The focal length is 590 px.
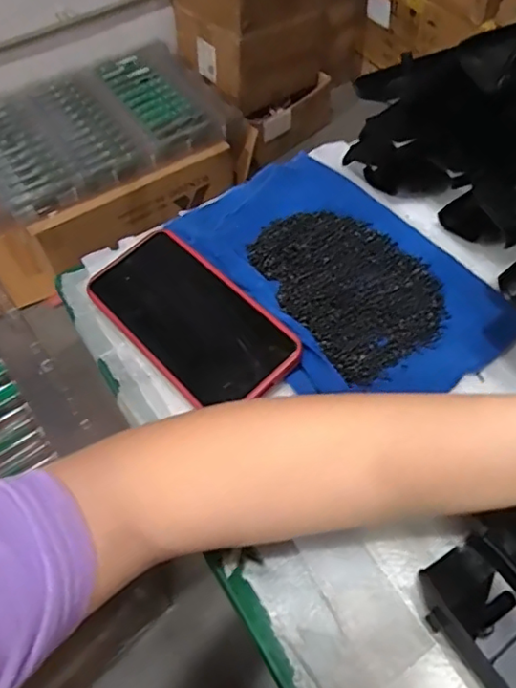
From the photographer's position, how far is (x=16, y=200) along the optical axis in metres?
1.294

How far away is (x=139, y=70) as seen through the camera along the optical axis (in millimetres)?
1602

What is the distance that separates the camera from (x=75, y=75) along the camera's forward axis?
1.552 metres

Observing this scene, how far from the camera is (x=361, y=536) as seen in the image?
338 mm

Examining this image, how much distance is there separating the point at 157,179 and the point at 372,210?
1035mm

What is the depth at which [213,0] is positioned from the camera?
4.852ft

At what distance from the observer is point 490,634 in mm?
299

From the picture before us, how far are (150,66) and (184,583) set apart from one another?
1346mm

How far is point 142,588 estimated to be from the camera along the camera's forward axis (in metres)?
1.025

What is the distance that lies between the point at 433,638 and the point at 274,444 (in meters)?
0.132

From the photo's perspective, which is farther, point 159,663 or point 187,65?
point 187,65

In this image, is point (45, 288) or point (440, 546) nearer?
point (440, 546)

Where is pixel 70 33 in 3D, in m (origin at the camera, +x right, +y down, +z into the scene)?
(-0.485, -0.806, 1.506)

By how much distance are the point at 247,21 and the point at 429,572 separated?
1435mm

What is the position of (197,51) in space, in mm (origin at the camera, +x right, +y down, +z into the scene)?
(-158, -772, 1517)

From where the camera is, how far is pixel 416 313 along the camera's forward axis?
40.8cm

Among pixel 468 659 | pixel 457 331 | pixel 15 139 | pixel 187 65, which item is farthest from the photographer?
pixel 187 65

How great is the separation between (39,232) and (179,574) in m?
0.800

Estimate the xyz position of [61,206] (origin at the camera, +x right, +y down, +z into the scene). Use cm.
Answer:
(-44.4, -31.5, 134.7)

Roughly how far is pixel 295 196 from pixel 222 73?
1.229 metres

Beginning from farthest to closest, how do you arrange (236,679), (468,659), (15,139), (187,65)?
(187,65) > (15,139) > (236,679) > (468,659)

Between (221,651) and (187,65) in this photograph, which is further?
(187,65)

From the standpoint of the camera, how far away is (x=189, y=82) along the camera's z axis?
1.611m
